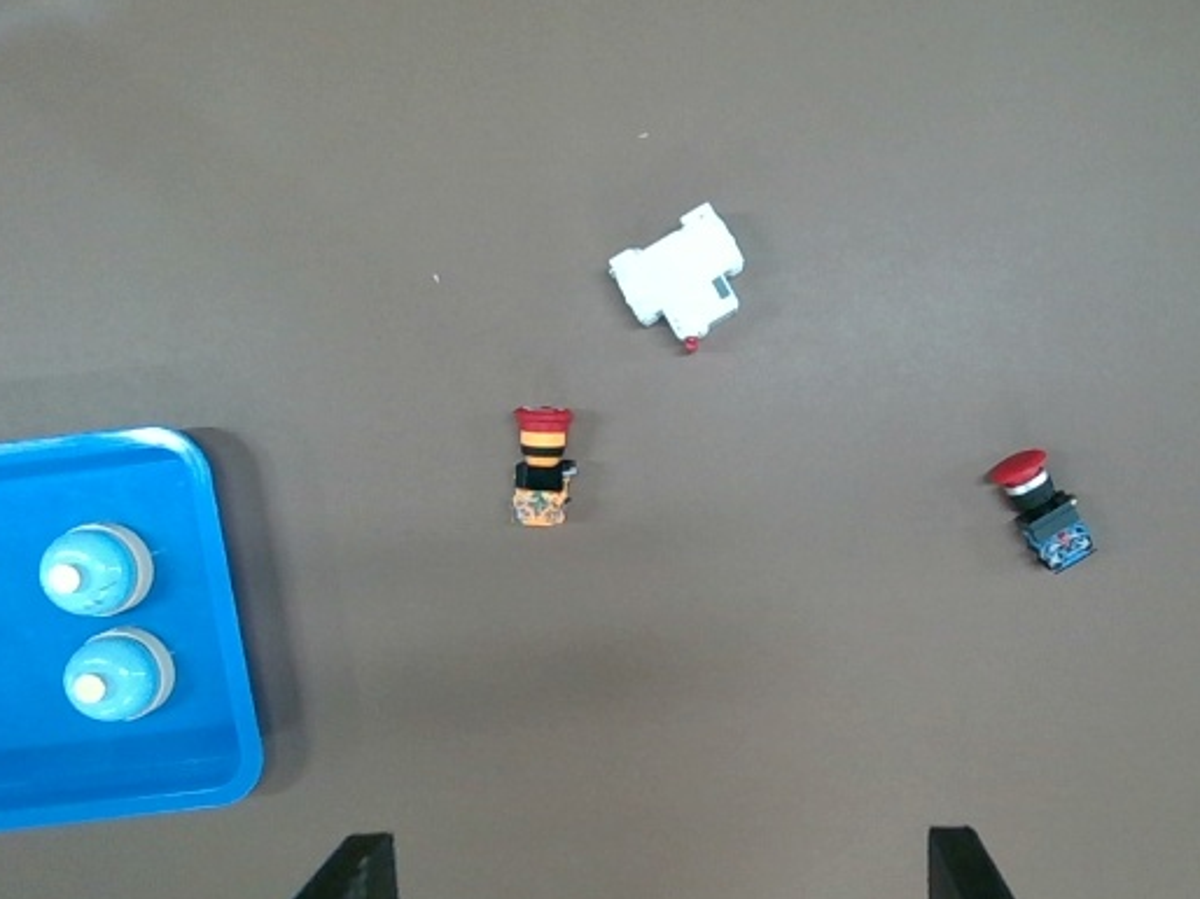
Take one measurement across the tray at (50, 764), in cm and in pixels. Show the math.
Physical span ≈ 26.2 cm
Edges: (76, 434), (119, 815)
Span in pixels = √((119 − 76)² + (815 − 434)²) = 383 px
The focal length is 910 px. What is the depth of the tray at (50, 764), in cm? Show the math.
Depth = focal length × physical span ÷ span in pixels = 910 × 26.2 ÷ 383 = 62.3 cm
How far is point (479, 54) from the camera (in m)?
0.584
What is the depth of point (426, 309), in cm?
60.5
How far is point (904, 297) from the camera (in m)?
0.602
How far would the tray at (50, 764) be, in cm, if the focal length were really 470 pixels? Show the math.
Depth = focal length × physical span ÷ span in pixels = 470 × 26.2 ÷ 383 = 32.2 cm
